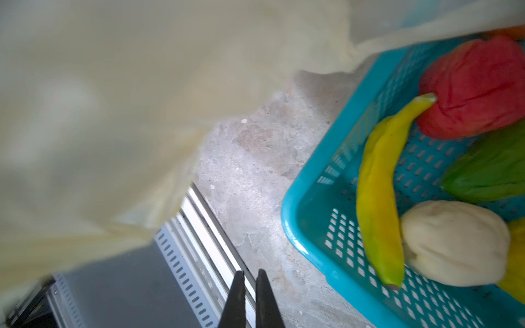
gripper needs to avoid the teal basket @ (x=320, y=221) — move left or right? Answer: Left.
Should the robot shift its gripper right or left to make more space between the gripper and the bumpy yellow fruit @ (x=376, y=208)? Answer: Left.
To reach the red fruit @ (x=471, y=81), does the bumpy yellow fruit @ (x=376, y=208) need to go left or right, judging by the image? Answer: Right.
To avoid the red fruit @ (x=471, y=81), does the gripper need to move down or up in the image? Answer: Down.
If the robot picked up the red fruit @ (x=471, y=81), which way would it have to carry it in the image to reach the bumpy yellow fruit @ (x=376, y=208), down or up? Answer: Down.
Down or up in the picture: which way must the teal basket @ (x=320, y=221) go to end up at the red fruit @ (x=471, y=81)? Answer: Up.
